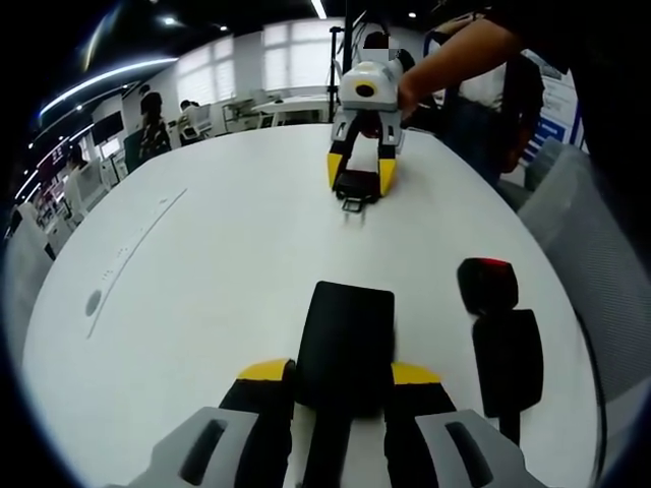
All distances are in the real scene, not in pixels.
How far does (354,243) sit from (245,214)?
138 mm

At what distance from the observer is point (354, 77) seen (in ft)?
0.625

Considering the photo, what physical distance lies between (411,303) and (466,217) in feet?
0.544

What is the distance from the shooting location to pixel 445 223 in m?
0.228

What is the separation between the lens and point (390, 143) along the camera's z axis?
0.239 m

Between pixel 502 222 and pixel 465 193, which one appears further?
pixel 465 193

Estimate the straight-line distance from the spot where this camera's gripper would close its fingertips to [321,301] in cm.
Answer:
3.9

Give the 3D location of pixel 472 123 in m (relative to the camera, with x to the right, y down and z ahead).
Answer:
(0.577, -0.590, 0.640)

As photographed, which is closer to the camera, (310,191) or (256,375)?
(256,375)

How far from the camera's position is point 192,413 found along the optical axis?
0.306 ft

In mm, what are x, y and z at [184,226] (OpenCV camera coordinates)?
(-198, -47, 229)

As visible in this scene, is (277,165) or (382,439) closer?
(382,439)

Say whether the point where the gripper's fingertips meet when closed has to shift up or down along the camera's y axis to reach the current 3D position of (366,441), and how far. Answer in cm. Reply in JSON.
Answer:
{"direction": "down", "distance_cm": 4.4}

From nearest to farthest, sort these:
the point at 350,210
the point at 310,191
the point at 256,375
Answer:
the point at 256,375
the point at 350,210
the point at 310,191

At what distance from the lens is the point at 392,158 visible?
23.9cm

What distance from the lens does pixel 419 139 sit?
503 millimetres

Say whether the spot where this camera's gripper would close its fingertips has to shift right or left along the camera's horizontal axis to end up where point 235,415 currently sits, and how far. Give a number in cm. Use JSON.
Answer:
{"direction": "left", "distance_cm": 3.9}

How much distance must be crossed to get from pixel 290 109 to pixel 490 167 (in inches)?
62.78

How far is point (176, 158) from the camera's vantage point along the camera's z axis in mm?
503

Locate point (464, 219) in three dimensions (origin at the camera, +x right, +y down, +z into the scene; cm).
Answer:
(16.2, -5.5, 23.6)

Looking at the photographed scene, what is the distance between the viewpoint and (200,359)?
0.399ft

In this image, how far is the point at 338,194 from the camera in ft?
0.796

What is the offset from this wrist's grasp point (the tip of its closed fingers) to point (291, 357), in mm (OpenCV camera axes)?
(-33, 3, 13)

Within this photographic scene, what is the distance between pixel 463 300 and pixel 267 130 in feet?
2.281

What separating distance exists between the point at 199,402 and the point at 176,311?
0.083 meters

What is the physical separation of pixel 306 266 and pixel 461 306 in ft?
0.439

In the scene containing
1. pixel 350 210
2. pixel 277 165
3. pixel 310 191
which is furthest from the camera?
pixel 277 165
